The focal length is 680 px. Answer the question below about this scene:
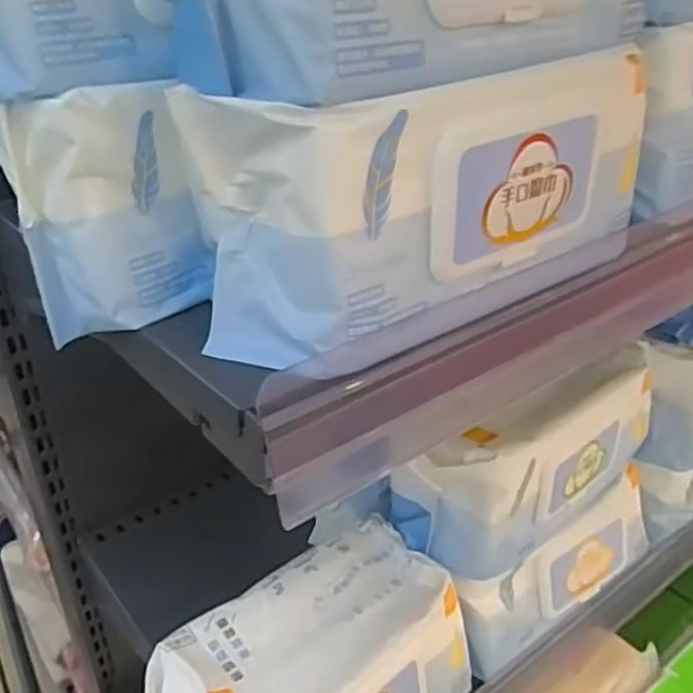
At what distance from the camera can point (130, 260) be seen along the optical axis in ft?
0.966

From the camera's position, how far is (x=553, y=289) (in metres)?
0.328

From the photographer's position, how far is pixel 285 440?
0.248 m

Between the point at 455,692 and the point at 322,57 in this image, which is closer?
the point at 322,57

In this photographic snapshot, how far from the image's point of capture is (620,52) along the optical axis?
313mm

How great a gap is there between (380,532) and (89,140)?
13.67 inches

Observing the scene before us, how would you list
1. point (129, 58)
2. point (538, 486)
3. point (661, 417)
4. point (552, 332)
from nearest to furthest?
point (129, 58)
point (552, 332)
point (538, 486)
point (661, 417)

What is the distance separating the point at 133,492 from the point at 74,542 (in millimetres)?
72

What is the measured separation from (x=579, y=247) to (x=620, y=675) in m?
0.402

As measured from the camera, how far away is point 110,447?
24.28 inches

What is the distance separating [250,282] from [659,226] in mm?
230

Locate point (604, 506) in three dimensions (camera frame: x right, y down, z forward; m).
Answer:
(0.193, 0.122, 0.534)

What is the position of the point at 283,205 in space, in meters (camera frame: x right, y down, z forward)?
(-0.024, -0.051, 0.248)

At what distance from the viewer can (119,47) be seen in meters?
0.275

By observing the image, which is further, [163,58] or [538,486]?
[538,486]

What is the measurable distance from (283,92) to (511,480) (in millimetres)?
299

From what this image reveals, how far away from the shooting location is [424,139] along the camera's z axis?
0.811 feet

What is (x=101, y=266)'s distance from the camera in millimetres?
289

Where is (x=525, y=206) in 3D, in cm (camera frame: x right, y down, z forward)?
(7.1, -5.6, 28.7)

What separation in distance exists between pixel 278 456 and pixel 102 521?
0.457 meters

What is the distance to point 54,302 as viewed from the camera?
12.04 inches

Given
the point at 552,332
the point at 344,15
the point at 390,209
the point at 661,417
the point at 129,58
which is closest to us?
the point at 344,15

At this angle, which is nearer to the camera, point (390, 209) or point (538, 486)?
point (390, 209)
